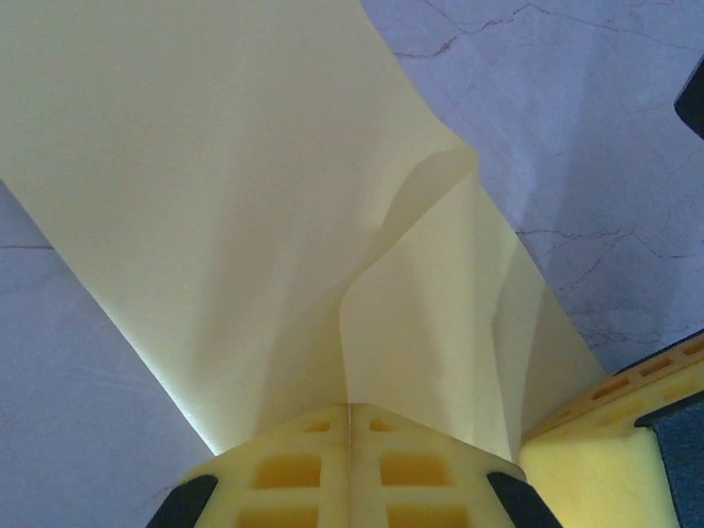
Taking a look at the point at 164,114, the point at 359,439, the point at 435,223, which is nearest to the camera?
the point at 359,439

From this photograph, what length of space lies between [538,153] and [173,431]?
12.9 centimetres

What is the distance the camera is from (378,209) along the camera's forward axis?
4.34 inches

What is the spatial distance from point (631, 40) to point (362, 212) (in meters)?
0.147

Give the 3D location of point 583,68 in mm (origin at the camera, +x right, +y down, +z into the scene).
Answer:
(86, -71, 155)

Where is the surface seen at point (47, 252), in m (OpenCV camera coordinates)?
(-0.057, -0.002, 0.081)

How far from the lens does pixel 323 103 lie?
110mm

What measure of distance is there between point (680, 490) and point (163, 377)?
98mm

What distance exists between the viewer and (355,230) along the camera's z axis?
4.20 inches

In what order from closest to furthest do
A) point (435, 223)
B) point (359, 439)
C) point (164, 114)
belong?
1. point (359, 439)
2. point (164, 114)
3. point (435, 223)

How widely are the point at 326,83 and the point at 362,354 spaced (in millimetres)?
70

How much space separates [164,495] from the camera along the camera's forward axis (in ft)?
0.267

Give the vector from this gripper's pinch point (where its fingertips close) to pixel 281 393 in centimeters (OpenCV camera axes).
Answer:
(-1.5, -0.8, 0.0)

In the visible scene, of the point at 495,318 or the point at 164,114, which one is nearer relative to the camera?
the point at 164,114

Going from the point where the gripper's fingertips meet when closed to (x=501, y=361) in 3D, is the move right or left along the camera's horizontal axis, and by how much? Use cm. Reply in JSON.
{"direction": "right", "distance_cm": 4.2}

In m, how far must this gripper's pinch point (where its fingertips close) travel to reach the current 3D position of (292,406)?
0.013

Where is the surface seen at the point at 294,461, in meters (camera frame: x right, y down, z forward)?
(-0.009, 0.033, 0.072)

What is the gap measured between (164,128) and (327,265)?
0.047 m

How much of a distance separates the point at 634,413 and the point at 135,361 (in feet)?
0.335

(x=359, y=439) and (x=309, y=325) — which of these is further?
(x=309, y=325)

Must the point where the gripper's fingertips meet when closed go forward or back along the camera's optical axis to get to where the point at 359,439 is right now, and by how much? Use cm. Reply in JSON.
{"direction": "back", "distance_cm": 1.9}

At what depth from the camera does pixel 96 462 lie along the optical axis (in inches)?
3.08

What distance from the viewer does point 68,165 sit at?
0.085 metres

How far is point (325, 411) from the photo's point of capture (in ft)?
0.281

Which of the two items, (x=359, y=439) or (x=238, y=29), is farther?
(x=238, y=29)

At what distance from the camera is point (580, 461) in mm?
92

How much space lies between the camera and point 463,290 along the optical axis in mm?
116
